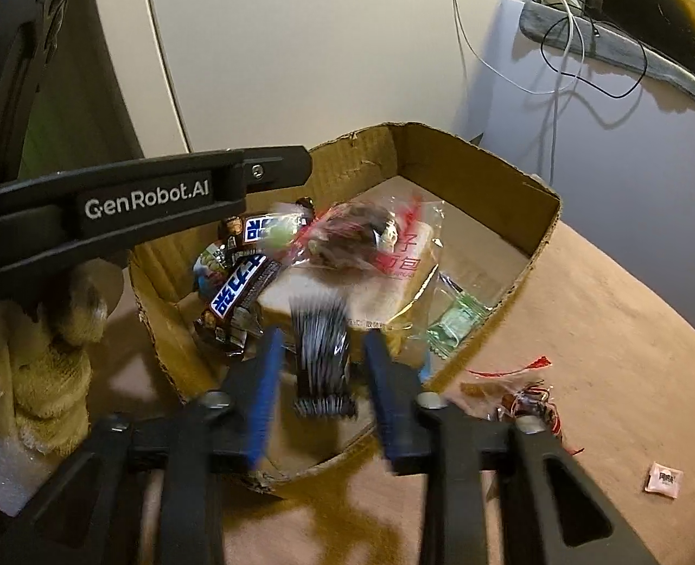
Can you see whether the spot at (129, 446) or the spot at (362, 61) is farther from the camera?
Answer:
spot at (362, 61)
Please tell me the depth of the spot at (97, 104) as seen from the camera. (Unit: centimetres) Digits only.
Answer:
23.5
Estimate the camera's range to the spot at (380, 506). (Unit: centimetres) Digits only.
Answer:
14.3
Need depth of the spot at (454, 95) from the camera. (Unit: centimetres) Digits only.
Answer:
49.1
